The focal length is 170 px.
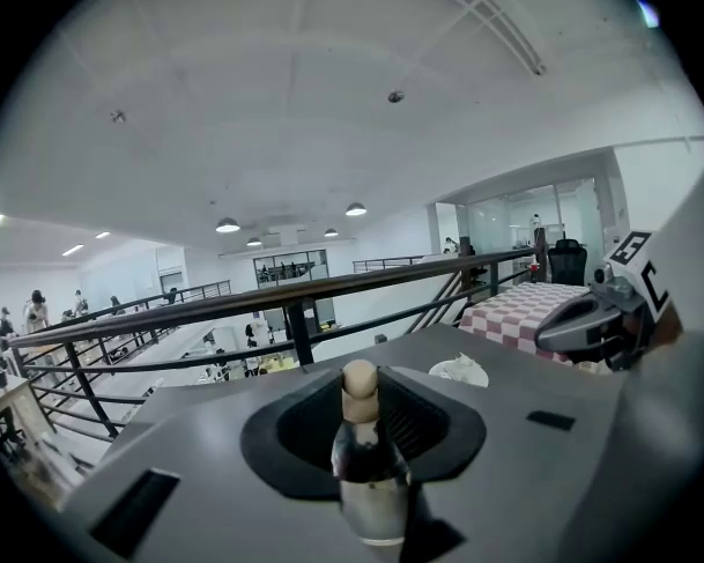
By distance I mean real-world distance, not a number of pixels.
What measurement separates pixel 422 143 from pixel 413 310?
12.455 feet

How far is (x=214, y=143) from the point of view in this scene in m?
2.077

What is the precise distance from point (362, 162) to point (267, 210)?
3.476 m

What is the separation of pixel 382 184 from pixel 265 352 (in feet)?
16.328

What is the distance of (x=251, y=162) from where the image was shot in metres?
2.957

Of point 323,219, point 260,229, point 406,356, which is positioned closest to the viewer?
point 406,356

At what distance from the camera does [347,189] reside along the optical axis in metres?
4.740

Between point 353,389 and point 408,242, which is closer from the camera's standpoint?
point 353,389

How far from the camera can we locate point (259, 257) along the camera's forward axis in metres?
6.344

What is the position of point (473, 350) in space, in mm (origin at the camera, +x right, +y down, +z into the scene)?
(405, 234, 489)

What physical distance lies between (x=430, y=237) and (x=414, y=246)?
0.562 meters

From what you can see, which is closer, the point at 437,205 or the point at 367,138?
the point at 367,138

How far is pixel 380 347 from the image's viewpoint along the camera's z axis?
630mm

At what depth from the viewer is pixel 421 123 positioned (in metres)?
2.441

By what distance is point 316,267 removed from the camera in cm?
702.7

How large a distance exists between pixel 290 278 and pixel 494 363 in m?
7.097

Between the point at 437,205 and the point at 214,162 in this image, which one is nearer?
the point at 214,162

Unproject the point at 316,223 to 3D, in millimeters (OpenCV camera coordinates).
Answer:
(-1385, -2230, 6434)

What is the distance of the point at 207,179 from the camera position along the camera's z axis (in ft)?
9.299

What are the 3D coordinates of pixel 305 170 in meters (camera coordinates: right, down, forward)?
(-1.120, -2.670, 3.688)

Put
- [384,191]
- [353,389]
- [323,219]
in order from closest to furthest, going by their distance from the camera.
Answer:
[353,389]
[384,191]
[323,219]

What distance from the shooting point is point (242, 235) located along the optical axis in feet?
18.502

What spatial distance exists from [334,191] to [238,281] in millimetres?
4910
